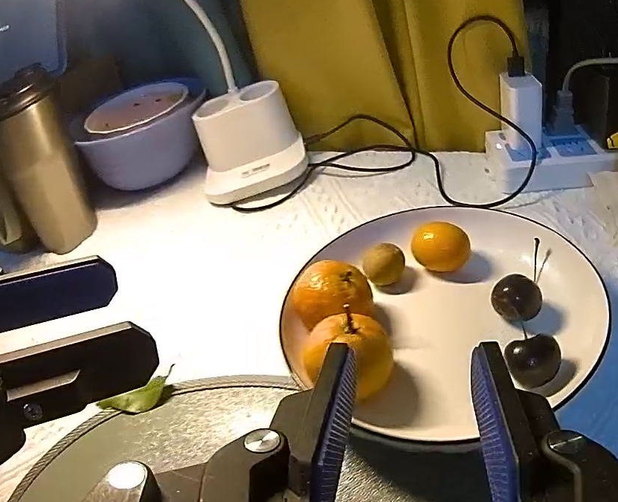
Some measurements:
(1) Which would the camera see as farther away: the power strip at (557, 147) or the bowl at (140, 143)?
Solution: That would be the bowl.
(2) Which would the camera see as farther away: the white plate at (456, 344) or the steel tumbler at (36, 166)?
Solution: That would be the steel tumbler.
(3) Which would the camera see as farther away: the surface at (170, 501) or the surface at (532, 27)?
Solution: That would be the surface at (532, 27).
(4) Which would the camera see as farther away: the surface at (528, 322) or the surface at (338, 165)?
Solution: That would be the surface at (338, 165).
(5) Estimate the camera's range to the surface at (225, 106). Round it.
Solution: About 42 centimetres.
